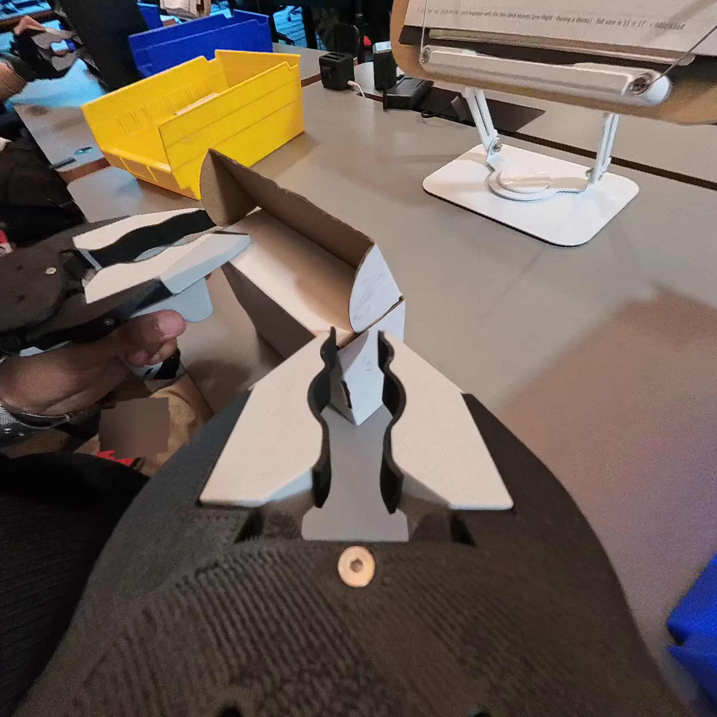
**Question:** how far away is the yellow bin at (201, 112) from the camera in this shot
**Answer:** 40.8 centimetres

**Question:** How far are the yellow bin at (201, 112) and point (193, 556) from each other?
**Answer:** 54.3 centimetres

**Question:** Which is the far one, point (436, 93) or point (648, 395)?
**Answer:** Point (436, 93)

